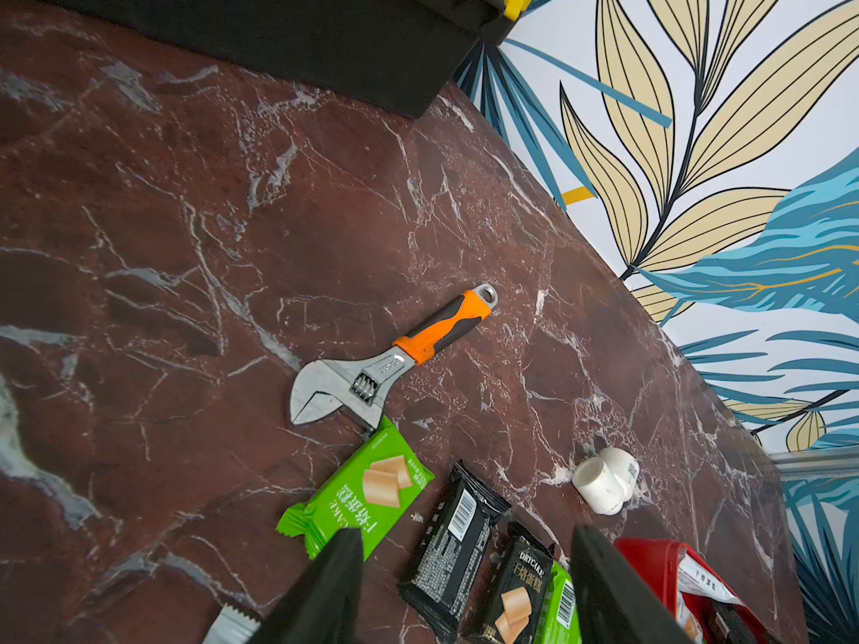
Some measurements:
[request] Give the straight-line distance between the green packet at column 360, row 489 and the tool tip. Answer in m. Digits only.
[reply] 0.138
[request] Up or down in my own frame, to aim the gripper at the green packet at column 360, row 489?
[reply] down
